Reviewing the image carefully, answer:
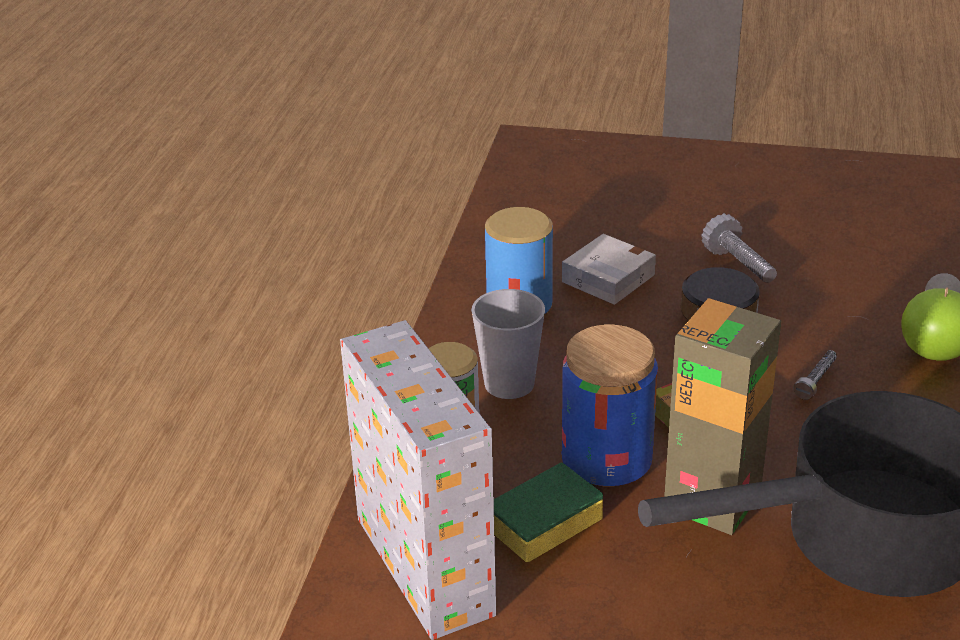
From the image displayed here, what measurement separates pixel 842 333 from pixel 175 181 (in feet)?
6.971

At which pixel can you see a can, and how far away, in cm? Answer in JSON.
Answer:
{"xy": [520, 252], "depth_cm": 150.5}

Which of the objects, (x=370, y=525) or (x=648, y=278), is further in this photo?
(x=648, y=278)

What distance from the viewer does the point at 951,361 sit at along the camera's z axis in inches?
58.38

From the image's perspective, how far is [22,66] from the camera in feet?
12.679

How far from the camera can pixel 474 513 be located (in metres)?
1.123

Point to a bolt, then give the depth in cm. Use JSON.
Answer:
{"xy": [809, 382], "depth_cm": 142.3}

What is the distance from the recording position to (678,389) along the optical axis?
4.004ft

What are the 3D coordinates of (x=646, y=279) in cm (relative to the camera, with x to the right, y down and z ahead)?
(19.3, -4.7, 162.1)

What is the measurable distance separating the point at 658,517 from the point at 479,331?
347mm

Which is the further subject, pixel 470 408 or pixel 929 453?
pixel 929 453

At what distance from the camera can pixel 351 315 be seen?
2.828m

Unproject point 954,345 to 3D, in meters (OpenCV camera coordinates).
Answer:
(0.490, 0.026, 1.446)

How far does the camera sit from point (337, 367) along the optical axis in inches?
105.70

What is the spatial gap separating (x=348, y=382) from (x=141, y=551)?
1215 mm

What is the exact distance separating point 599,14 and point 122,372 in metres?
1.986

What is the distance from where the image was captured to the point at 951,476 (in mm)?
1292

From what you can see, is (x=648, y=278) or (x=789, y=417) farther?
(x=648, y=278)

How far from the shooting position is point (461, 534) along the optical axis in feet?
3.703
